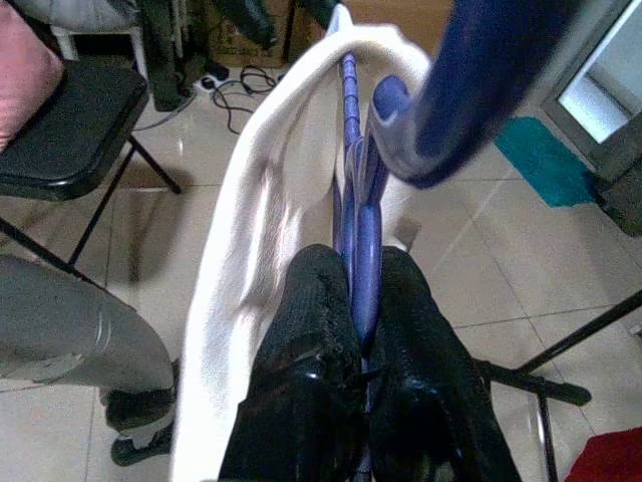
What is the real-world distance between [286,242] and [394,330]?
0.265ft

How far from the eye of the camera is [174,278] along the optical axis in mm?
1038

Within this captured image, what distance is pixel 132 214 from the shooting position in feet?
3.762

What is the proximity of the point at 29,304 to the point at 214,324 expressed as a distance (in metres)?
0.293

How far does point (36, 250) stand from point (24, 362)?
0.560 meters

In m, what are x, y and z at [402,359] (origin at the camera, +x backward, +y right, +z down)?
(-0.061, 0.013, 0.019)

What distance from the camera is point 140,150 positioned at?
3.550ft

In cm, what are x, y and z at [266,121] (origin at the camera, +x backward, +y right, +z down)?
(-12.4, -1.6, -3.6)

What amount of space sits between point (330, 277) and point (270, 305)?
0.064 m

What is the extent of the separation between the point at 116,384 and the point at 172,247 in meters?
0.677

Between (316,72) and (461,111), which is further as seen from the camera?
(316,72)

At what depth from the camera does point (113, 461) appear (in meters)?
0.780

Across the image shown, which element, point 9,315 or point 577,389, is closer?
point 9,315

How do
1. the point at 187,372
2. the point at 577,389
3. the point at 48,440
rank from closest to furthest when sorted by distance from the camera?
1. the point at 187,372
2. the point at 48,440
3. the point at 577,389

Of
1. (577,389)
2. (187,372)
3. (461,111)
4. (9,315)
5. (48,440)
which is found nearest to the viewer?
(461,111)

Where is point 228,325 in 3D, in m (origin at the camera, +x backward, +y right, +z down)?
(-0.121, -0.028, 0.027)

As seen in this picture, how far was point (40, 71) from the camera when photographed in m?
0.798

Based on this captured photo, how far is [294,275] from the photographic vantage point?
0.252 ft

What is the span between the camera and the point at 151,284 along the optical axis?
101.6cm

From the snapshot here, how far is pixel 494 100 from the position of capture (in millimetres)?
53

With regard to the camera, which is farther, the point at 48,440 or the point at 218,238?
the point at 48,440

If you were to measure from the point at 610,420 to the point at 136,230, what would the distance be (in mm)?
1330

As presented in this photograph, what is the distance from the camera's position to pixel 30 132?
768mm
